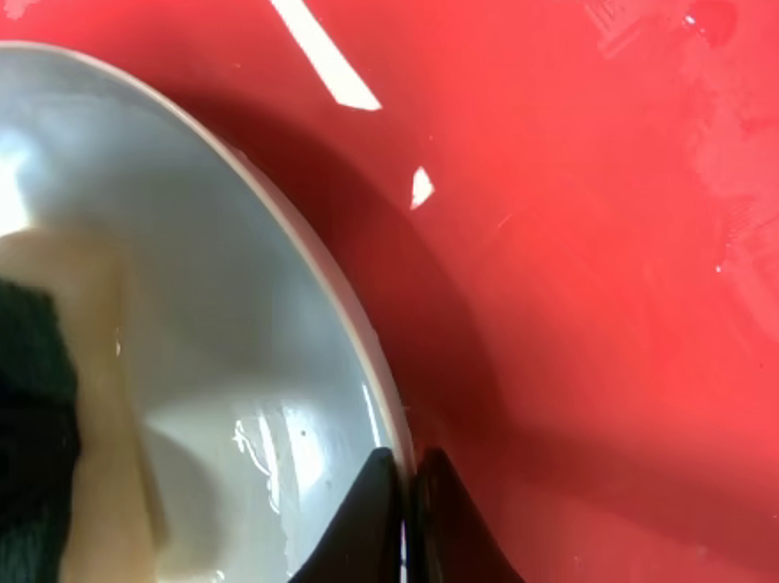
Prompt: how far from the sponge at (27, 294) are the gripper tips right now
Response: Around 88 mm, I'd say.

